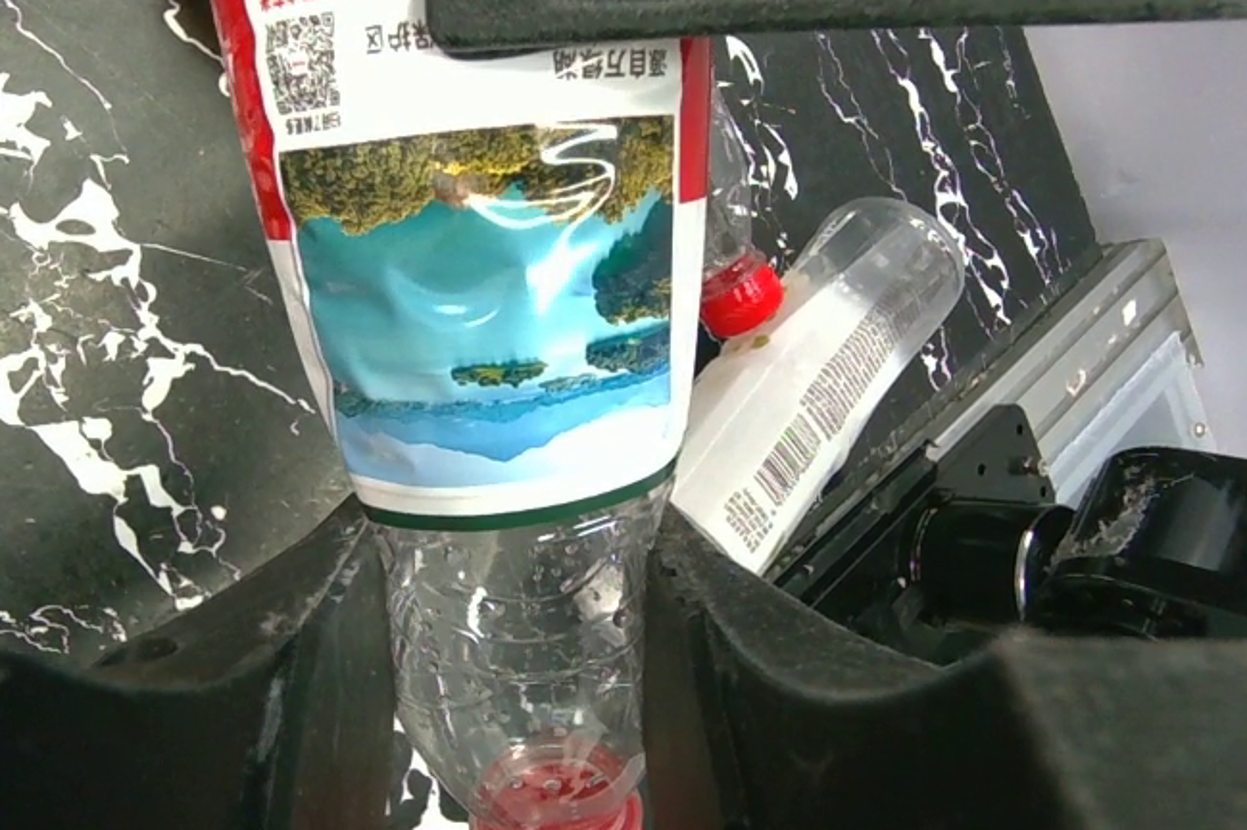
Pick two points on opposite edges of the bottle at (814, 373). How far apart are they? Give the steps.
True size: about 5.2 cm
Opposite edges: (755, 331), (869, 412)
Size in pixels = sqrt((869 - 755)^2 + (412 - 331)^2) = 140 px
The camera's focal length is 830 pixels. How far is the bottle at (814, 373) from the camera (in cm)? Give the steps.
Distance from the camera = focal length * true size / size in pixels = 830 * 5.2 / 140 = 30.8 cm
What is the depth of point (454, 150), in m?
0.090
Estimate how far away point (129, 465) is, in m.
0.247
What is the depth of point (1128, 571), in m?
0.307
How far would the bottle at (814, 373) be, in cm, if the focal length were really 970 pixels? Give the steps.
Distance from the camera = focal length * true size / size in pixels = 970 * 5.2 / 140 = 36.0 cm
